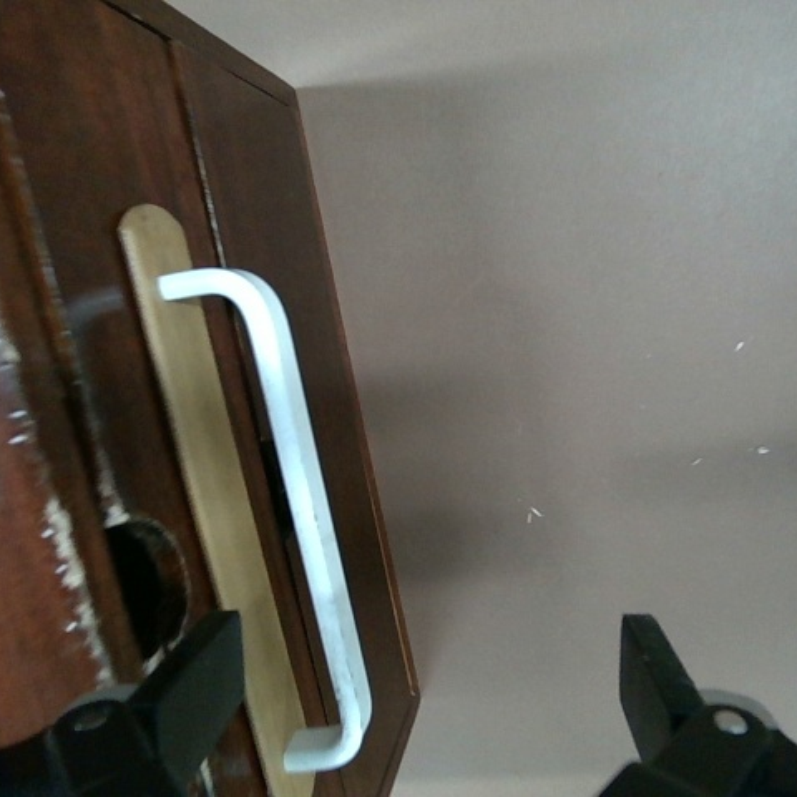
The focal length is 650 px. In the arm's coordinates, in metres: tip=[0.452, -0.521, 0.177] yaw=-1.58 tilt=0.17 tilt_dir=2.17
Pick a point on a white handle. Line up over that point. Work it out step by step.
White handle: at (317, 748)
Spot straight below the gripper: (501, 457)
Gap right in the picture ≈ -0.047 m
Gap up in the picture ≈ -0.059 m
Picture right, in the arm's axes = (cos(yaw), sin(yaw)) = (cos(-1.58), sin(-1.58)) = (-0.009, -1.000)
Picture up, in the arm's axes = (-sin(yaw), cos(yaw)) = (1.000, -0.009)
Move = gap right × picture right + gap up × picture up = -0.047 × (-0.009, -1.000) + (-0.059) × (1.000, -0.009) = (-0.059, 0.048) m
New position = tip + move = (0.452, -0.521) + (-0.059, 0.048) = (0.393, -0.473) m
Distance to move = √((-0.059)² + 0.048²) = 0.076 m
Lined up already (within 0.02 m)? 0.076 ≥ 0.02, so no
